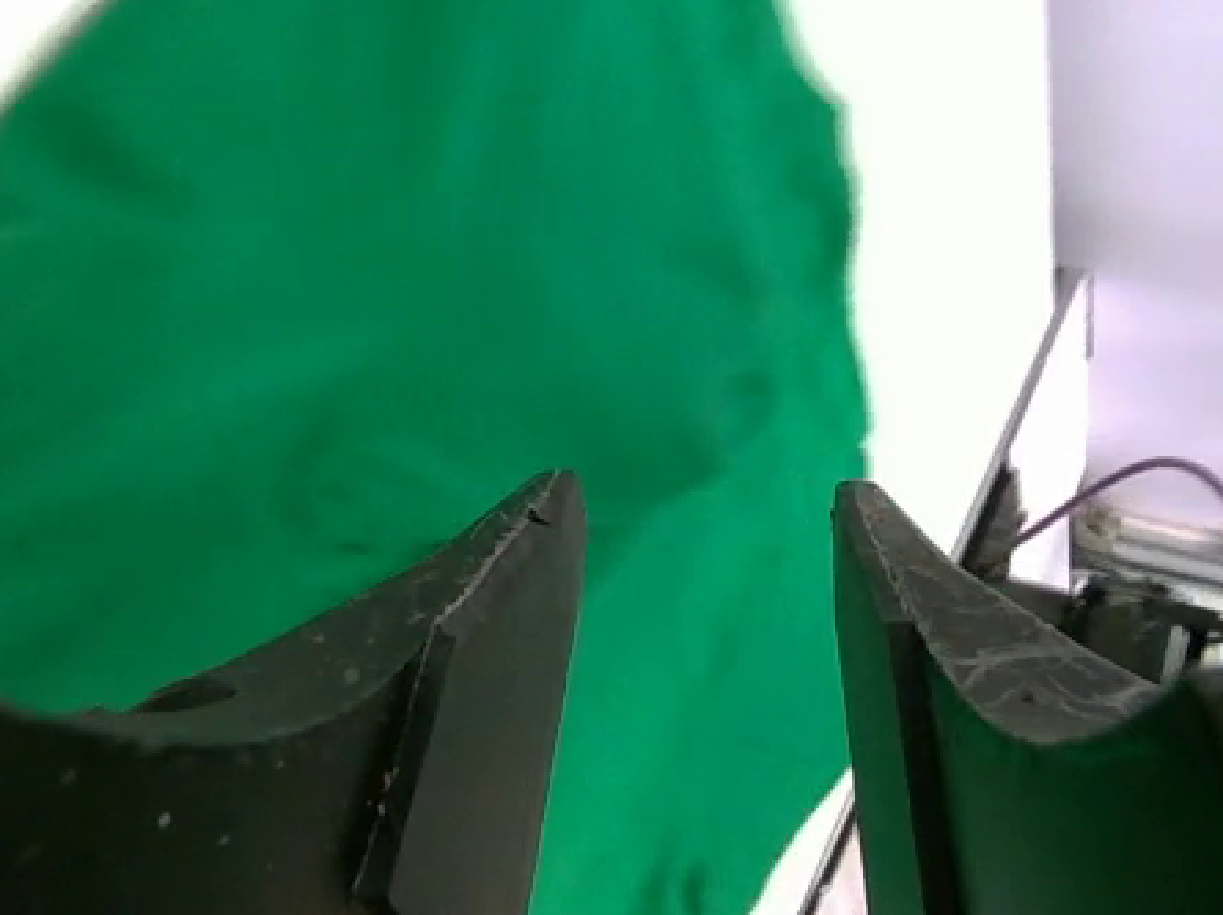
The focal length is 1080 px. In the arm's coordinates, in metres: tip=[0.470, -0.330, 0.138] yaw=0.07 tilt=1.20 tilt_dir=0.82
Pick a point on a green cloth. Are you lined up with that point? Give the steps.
Green cloth: at (430, 190)
Where the gripper would land if lowered vertically: (280, 426)
Offset right in the picture ≈ 0.037 m
Offset up in the picture ≈ 0.041 m
Picture right, in the arm's axes = (cos(yaw), sin(yaw)) = (cos(0.07), sin(0.07)) = (0.998, 0.070)
Picture up, in the arm's axes = (-sin(yaw), cos(yaw)) = (-0.070, 0.998)
Move = offset right * picture right + offset up * picture up = 0.037 * (0.998, 0.070) + 0.041 * (-0.070, 0.998) = (0.034, 0.044) m
Target = tip + move = (0.470, -0.330) + (0.034, 0.044) = (0.504, -0.286) m
Distance to move = sqrt(0.034^2 + 0.044^2) = 0.056 m
Lined up (within 0.02 m)? 0.056 >= 0.02, so no
